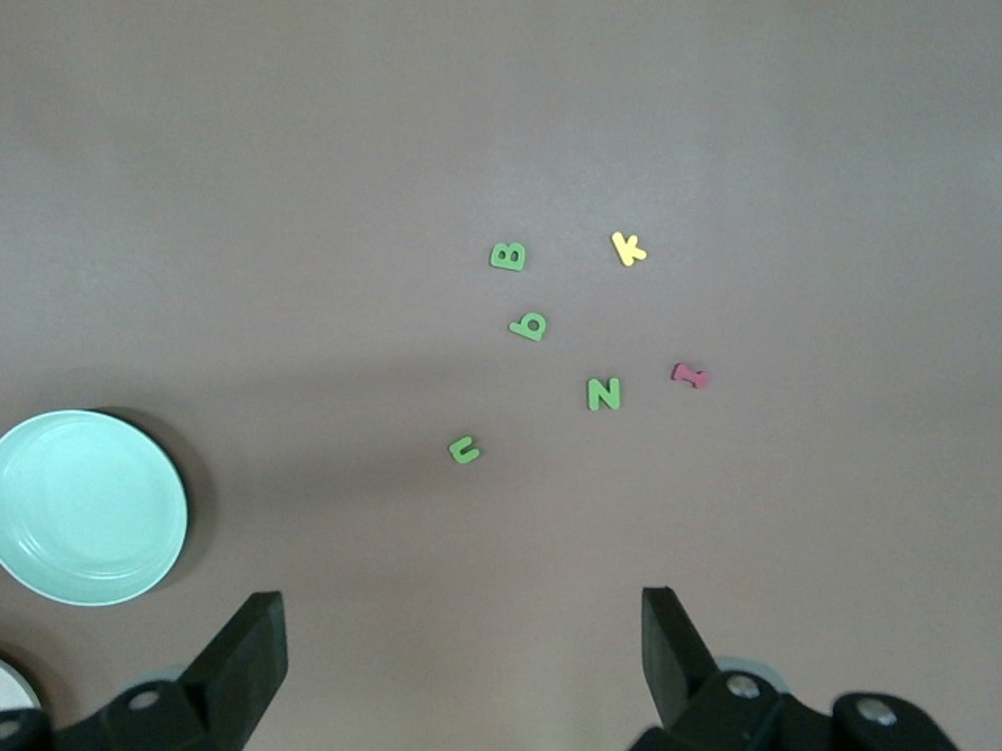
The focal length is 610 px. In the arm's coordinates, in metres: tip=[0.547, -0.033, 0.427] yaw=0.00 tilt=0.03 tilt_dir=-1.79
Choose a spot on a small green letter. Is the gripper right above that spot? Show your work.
Small green letter: at (529, 327)
Spot straight below the gripper: (491, 375)
Gap right in the picture: about 0.037 m
Gap up in the picture: about 0.046 m
Picture right, in the arm's axes = (cos(yaw), sin(yaw)) = (cos(0.00), sin(0.00)) = (1.000, 0.000)
Picture up, in the arm's axes = (-sin(yaw), cos(yaw)) = (0.000, 1.000)
Move = gap right * picture right + gap up * picture up = 0.037 * (1.000, 0.000) + 0.046 * (0.000, 1.000) = (0.037, 0.046) m
New position = tip + move = (0.547, -0.033) + (0.037, 0.046) = (0.584, 0.013) m
Length of the move = sqrt(0.037^2 + 0.046^2) = 0.059 m
Lined up (within 0.02 m)? 0.059 >= 0.02, so no
